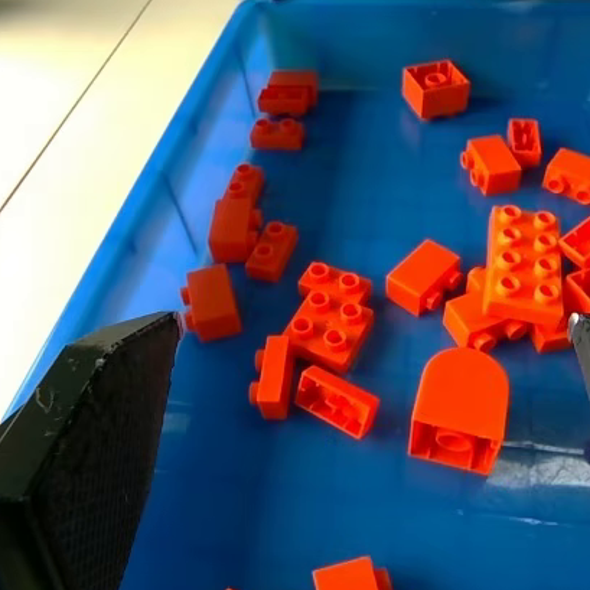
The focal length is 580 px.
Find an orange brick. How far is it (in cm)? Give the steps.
Pixel: (524, 257)
Edge pixels: (486, 263), (560, 266)
Size in the image = √((560 - 486)² + (266 - 263)²) = 74 px
Real size ≈ 2.9 cm
Distance = focal length × real size / size in the image = 580 × 2.9 / 74 = 22.7 cm
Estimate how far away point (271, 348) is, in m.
0.228
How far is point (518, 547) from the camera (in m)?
0.189
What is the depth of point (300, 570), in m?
0.189
